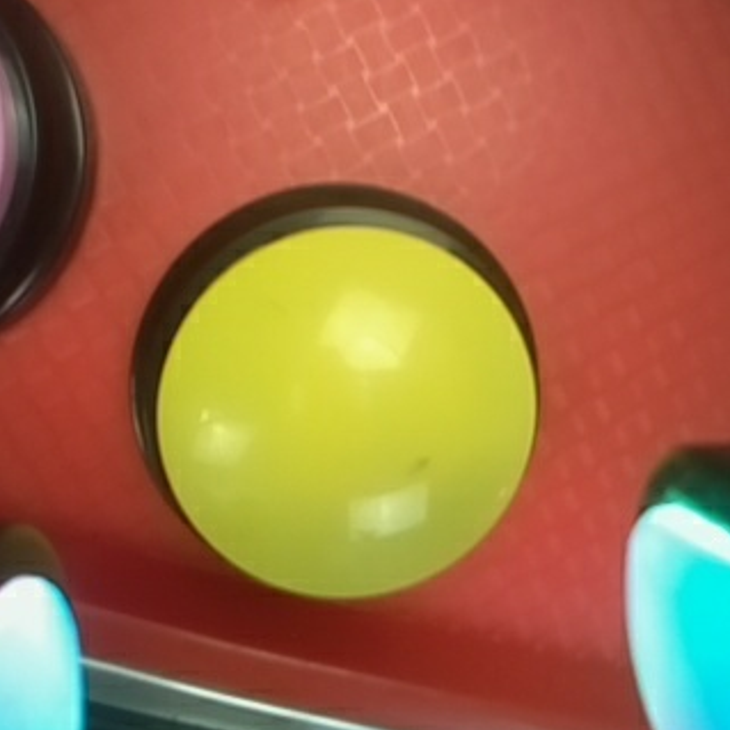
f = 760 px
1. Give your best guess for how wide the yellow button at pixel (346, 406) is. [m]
~0.069 meters
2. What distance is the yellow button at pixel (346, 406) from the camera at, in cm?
~13.5 centimeters
